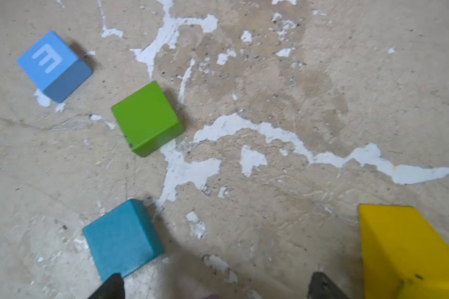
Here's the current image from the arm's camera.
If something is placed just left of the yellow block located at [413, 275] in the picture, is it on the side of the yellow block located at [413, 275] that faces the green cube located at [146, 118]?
yes

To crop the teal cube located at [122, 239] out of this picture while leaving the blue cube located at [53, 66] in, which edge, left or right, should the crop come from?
right

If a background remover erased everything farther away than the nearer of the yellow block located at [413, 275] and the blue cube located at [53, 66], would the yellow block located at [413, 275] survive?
yes

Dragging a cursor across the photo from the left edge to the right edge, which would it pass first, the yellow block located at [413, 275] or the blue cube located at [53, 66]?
the blue cube

